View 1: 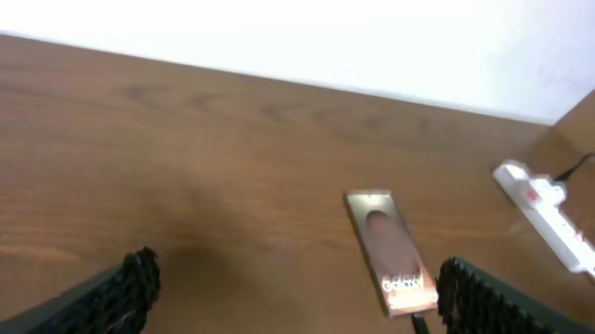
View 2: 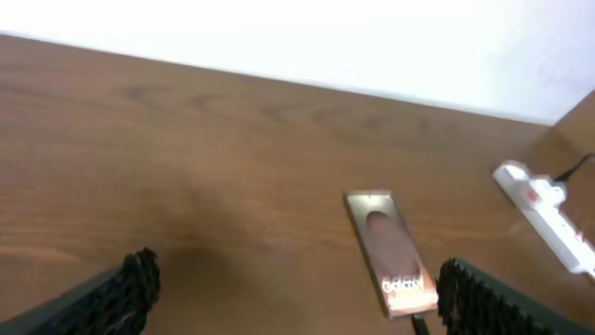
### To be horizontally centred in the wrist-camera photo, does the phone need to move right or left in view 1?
Left.

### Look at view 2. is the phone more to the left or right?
Right.

